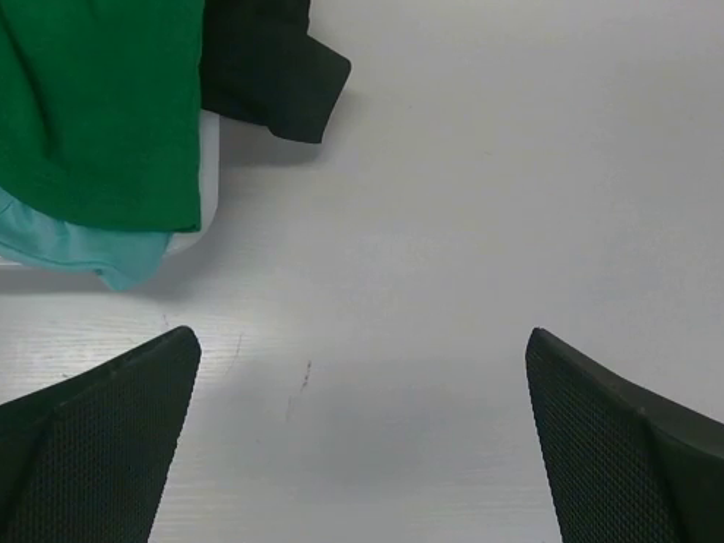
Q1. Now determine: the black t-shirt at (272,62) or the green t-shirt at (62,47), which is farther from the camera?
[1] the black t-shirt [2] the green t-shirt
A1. [1]

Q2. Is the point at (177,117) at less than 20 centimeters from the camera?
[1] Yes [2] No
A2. [2]

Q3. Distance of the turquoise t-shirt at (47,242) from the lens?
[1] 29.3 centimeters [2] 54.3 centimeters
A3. [1]

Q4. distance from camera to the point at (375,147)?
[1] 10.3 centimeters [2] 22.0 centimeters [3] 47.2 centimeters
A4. [3]

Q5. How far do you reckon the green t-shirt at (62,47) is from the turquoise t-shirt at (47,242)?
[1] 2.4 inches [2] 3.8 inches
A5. [2]

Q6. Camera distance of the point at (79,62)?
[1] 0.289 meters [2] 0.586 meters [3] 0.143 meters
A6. [1]

